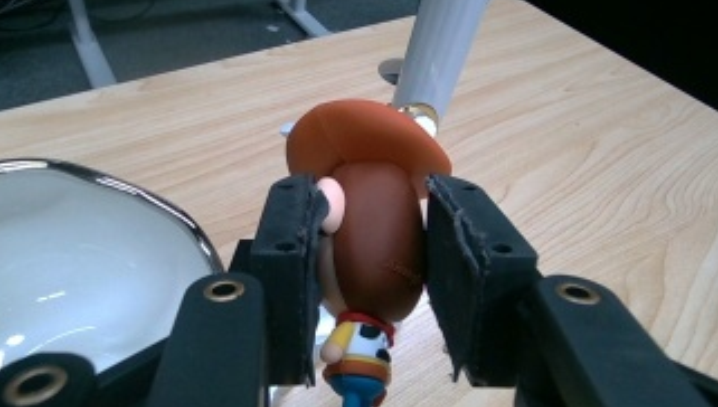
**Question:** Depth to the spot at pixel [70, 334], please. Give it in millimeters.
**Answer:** ~206 mm

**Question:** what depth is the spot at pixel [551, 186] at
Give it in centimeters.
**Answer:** ~37.4 cm

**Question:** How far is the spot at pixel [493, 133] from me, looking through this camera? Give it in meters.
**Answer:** ~0.409 m

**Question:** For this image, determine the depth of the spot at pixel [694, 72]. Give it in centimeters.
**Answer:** ~89.7 cm

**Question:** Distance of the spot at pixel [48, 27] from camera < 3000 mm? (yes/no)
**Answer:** yes

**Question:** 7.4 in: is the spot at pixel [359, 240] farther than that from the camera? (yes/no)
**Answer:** no

